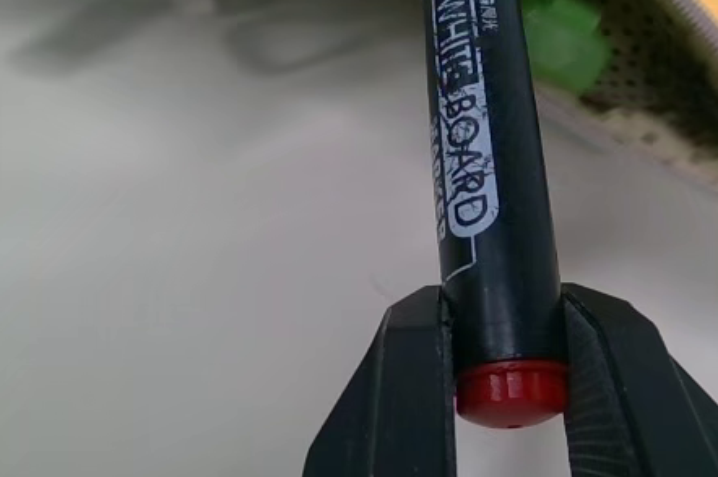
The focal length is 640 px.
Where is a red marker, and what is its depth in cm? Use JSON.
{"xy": [473, 124], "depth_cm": 10.2}
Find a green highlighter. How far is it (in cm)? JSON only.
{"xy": [559, 31], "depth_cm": 17.0}
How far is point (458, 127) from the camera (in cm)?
10.3
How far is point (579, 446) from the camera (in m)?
0.081
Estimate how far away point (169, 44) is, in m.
0.190
